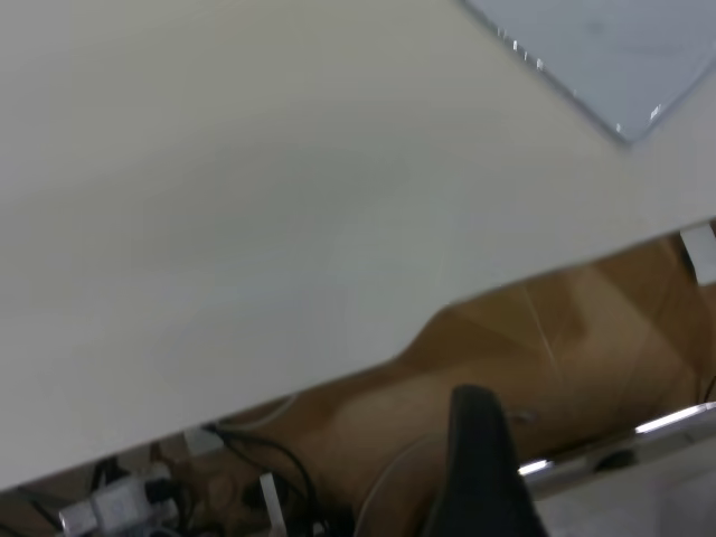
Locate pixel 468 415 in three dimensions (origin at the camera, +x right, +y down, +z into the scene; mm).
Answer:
(17, 23, 112)

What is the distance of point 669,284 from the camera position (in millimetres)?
1354

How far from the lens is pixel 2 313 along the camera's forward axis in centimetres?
43.7

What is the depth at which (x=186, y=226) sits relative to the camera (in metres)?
0.46

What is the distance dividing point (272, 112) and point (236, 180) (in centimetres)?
5.5

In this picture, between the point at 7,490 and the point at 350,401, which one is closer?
the point at 7,490

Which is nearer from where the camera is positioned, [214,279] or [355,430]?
[214,279]

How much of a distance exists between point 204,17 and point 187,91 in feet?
0.19

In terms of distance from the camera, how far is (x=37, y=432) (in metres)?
0.42

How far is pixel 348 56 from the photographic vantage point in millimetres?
488

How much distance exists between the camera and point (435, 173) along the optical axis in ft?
1.55

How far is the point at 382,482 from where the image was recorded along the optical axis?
3.862 feet

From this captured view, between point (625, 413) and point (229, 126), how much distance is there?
3.421 ft

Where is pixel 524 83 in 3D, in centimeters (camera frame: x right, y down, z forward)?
(11.3, -13.8, 49.1)

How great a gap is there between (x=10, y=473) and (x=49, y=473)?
0.075 feet

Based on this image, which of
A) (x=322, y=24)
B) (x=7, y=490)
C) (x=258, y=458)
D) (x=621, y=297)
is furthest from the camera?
(x=621, y=297)

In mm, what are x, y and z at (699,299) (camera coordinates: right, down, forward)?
(651, 44, 1349)

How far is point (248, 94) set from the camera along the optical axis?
0.48 metres

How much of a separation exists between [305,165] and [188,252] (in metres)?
0.10

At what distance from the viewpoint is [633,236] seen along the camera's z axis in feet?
1.55

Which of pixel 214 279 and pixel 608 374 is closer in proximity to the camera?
pixel 214 279

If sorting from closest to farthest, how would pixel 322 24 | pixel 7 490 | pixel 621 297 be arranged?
pixel 7 490 < pixel 322 24 < pixel 621 297

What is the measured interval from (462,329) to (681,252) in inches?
18.60
